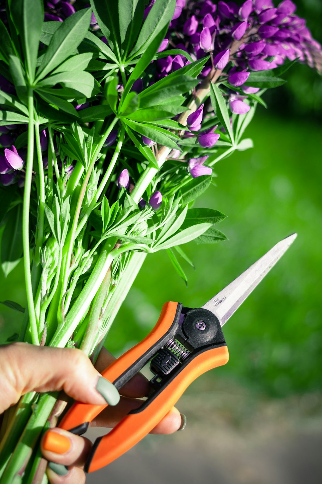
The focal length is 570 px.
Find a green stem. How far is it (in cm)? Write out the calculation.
Location: (26, 221)
Endpoints: (30, 88), (33, 343)
Apparent span = sqrt((33 - 30)^2 + (343 - 88)^2) = 255 px
Real span ≈ 12.9 cm
Distance = focal length * real span / apparent span = 570 * 12.9 / 255 = 28.8 cm
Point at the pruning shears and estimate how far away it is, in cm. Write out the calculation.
Location: (169, 361)
Endpoints: (84, 468), (293, 234)
Apparent span = sqrt((293 - 84)^2 + (468 - 234)^2) = 314 px
Real span ≈ 18.2 cm
Distance = focal length * real span / apparent span = 570 * 18.2 / 314 = 33.0 cm
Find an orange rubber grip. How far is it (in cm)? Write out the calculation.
Location: (152, 410)
Endpoints: (85, 469), (224, 345)
Apparent span = sqrt((224 - 85)^2 + (469 - 345)^2) = 186 px
Real span ≈ 10.2 cm
Distance = focal length * real span / apparent span = 570 * 10.2 / 186 = 31.3 cm
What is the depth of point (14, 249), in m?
0.378
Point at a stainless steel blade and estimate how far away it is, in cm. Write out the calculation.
Location: (245, 282)
Endpoints: (214, 314), (296, 234)
Apparent span = sqrt((296 - 214)^2 + (314 - 234)^2) = 115 px
Real span ≈ 7.0 cm
Distance = focal length * real span / apparent span = 570 * 7.0 / 115 = 34.7 cm
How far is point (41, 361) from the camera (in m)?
0.301
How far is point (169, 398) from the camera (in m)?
0.318
